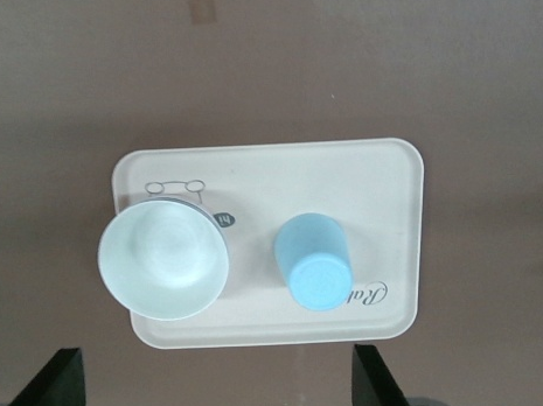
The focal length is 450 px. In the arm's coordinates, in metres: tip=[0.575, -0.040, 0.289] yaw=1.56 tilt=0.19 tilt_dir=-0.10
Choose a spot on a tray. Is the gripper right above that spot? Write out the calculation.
Tray: pixel (245, 324)
Spot straight below the gripper: (243, 164)
Offset right in the picture ≈ -0.002 m
Offset up in the picture ≈ -0.180 m
Picture right, in the arm's axes = (cos(yaw), sin(yaw)) = (cos(1.56), sin(1.56)) = (0.011, 1.000)
Picture up, in the arm's axes = (-sin(yaw), cos(yaw)) = (-1.000, 0.011)
Move = offset right · picture right + offset up · picture up = -0.002 · (0.011, 1.000) + (-0.180) · (-1.000, 0.011) = (0.180, -0.004) m
Goal = tip + move = (0.575, -0.040) + (0.180, -0.004) = (0.755, -0.044) m
Length of the move = √(0.180² + (-0.004)²) = 0.180 m
Lined up (within 0.02 m)? 0.180 ≥ 0.02, so no
